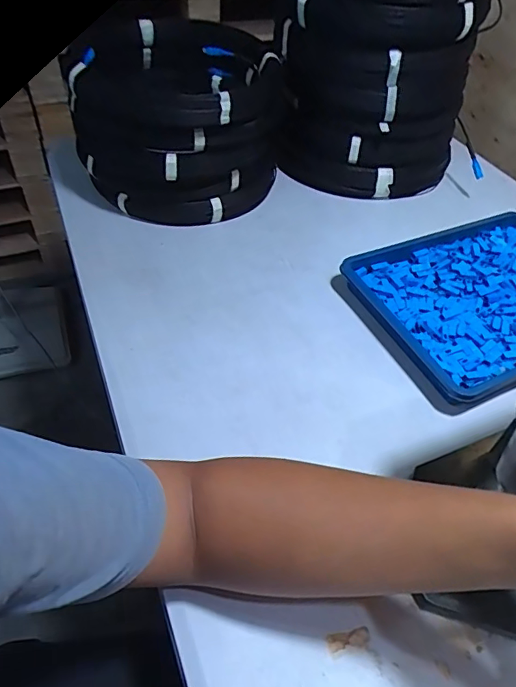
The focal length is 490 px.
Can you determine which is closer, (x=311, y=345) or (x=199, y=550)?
(x=199, y=550)

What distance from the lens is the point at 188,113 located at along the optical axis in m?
0.57

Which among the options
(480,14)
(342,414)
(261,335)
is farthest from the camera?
(480,14)

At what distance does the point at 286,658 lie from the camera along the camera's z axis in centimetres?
36.1

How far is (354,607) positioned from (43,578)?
0.796ft

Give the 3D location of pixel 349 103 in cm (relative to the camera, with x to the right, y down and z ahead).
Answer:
(12.8, -33.5, 68.4)

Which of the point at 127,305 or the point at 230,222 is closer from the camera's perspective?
the point at 127,305

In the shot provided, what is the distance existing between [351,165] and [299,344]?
34.3cm

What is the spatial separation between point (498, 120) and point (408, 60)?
18.52 inches

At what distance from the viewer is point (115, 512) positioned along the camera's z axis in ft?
0.92

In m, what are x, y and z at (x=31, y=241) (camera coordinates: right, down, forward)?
(-0.722, -0.324, 1.564)

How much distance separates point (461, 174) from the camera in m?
0.83

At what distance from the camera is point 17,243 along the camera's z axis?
156.6cm

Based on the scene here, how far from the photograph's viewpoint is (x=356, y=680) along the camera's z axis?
0.35 m

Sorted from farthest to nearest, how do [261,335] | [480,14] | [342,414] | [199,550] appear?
[480,14] > [261,335] > [342,414] > [199,550]

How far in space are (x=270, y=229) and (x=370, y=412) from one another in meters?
0.33

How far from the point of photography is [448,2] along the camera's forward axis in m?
0.59

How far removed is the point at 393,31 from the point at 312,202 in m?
0.25

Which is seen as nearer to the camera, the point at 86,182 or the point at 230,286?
the point at 230,286

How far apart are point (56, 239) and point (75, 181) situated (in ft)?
2.97

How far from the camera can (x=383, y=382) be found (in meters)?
0.55

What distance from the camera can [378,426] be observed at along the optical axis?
507mm

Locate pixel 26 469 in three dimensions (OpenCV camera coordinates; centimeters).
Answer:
(-12.3, 6.7, 26.0)
